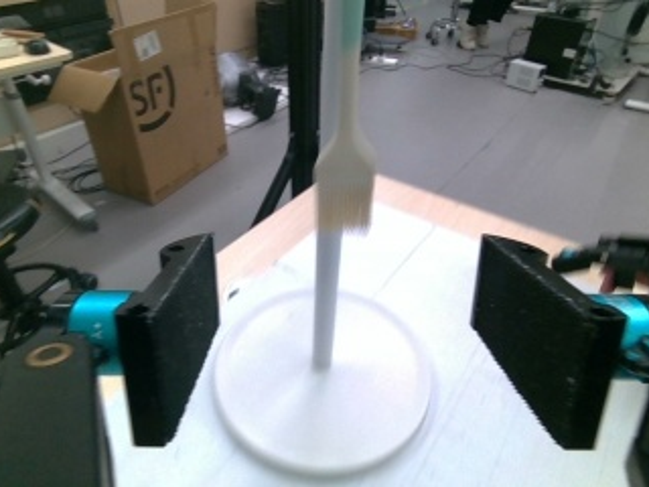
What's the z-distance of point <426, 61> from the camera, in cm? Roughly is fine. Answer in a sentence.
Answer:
From the lens, point <426, 61> is about 335 cm away.
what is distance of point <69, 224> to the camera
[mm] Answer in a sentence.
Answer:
Looking through the camera, point <69, 224> is about 1652 mm away.
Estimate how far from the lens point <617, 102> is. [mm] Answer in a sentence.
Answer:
Measured from the camera, point <617, 102> is 2792 mm away.
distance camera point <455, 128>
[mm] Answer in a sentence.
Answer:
In this image, the depth of point <455, 128> is roughly 2426 mm.
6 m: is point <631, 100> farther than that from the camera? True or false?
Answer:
False.
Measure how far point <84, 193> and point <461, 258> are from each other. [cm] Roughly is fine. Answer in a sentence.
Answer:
Measured in 3D, the distance from point <84, 193> to point <461, 258> is 174 cm.
